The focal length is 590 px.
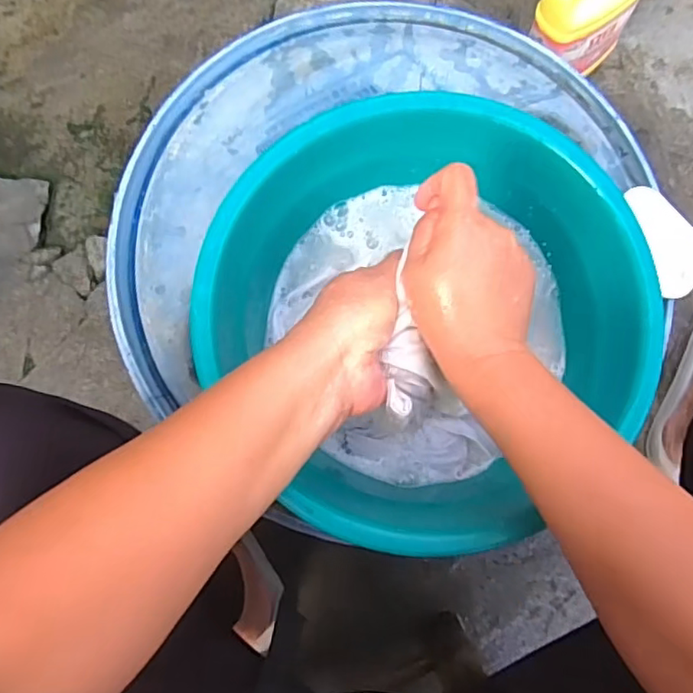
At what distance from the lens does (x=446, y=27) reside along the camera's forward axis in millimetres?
631

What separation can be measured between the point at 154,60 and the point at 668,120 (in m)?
0.724

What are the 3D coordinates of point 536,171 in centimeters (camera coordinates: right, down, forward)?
(16.1, -14.7, 48.4)

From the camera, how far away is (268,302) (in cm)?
54.4

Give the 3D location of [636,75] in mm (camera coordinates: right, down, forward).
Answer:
(409, -383, 797)

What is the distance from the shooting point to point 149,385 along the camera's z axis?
0.575m

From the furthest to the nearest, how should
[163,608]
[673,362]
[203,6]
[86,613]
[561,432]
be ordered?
[203,6], [673,362], [561,432], [163,608], [86,613]

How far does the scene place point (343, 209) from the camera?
55.4 centimetres

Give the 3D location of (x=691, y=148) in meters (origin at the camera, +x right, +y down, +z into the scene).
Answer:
(0.480, -0.276, 0.785)

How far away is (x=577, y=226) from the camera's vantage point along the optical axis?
0.483 meters

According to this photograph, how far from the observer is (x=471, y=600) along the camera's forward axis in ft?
2.397

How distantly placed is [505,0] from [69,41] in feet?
2.046

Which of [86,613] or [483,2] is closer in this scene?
[86,613]

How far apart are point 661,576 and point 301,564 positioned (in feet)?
1.710

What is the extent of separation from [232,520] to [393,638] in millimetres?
467

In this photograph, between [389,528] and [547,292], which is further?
[547,292]

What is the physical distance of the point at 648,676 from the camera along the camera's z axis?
1.011 feet

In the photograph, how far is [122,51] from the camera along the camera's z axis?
2.730ft

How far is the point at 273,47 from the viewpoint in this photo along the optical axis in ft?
2.035

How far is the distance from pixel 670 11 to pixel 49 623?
0.992 metres

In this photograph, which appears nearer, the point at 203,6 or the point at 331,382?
the point at 331,382

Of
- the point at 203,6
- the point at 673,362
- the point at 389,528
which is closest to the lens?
the point at 389,528

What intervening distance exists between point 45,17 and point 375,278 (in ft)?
2.463
